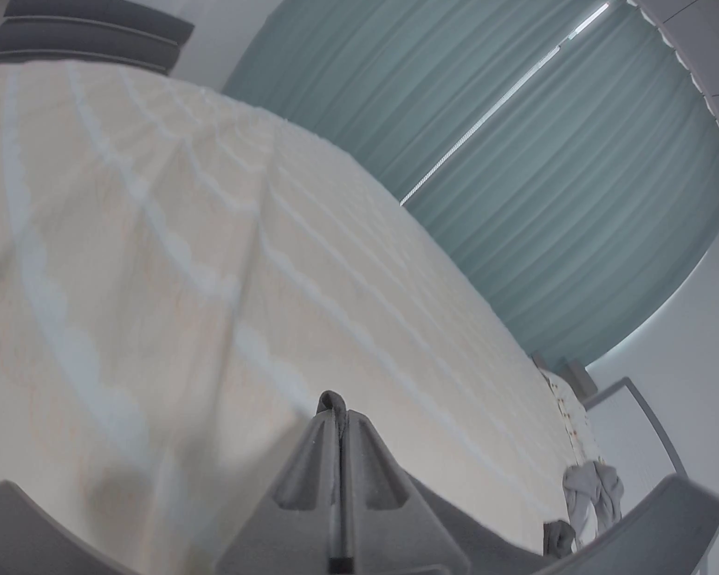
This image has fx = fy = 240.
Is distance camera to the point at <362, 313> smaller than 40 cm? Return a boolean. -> True
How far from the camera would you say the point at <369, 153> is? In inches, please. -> 51.8
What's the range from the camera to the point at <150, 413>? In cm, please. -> 6.1
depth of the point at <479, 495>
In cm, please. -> 15.4
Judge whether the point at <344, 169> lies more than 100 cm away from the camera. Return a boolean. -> False
